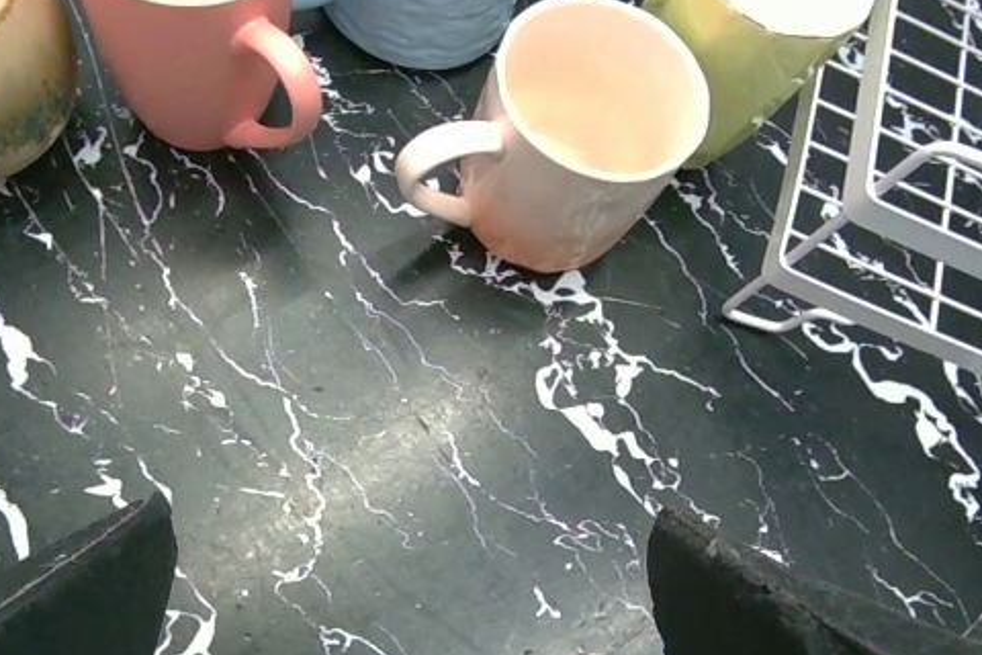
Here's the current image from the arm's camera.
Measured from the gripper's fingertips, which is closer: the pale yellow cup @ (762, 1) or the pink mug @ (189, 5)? the pink mug
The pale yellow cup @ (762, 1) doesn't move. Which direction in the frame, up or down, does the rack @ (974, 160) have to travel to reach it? up
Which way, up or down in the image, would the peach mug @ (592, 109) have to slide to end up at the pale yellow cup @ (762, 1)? up
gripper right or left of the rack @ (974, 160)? left
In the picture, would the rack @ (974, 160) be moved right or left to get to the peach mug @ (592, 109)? left
